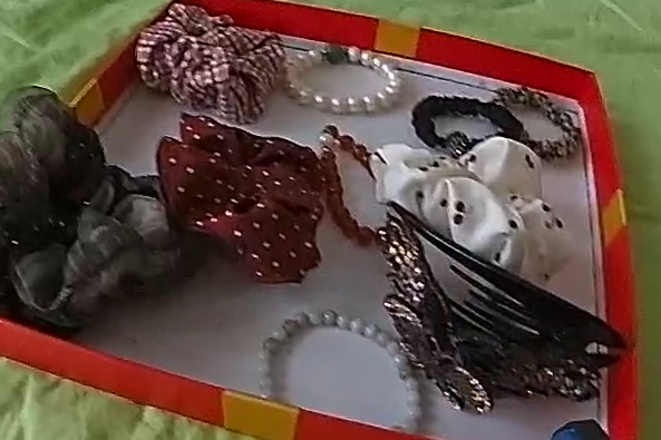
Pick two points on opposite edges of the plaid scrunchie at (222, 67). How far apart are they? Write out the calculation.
Real size ≈ 8.0 cm
Edges: (139, 35), (276, 87)
Size in pixels = √((276 - 139)² + (87 - 35)²) = 147 px
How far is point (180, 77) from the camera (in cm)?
35.0
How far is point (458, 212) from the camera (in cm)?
23.9
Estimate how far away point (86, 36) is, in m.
0.415
